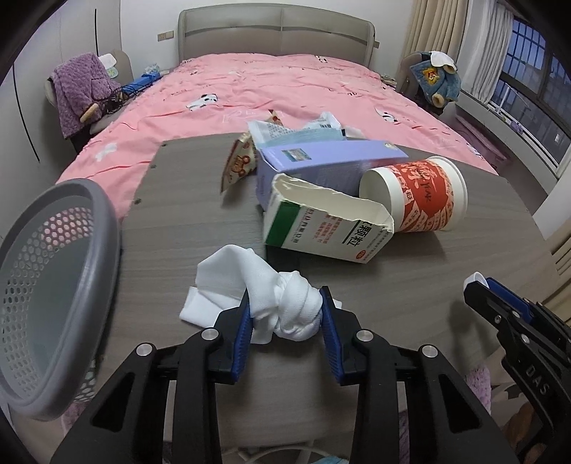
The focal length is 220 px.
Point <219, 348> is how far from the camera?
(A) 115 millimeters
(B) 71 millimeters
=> B
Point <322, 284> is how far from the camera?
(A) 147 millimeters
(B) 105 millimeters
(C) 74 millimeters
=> A
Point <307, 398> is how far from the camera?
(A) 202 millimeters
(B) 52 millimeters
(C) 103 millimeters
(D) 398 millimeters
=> C
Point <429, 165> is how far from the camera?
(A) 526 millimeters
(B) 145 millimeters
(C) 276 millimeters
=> B
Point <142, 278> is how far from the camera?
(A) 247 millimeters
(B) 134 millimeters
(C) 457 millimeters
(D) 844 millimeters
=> B
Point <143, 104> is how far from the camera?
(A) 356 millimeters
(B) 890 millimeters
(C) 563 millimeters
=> C
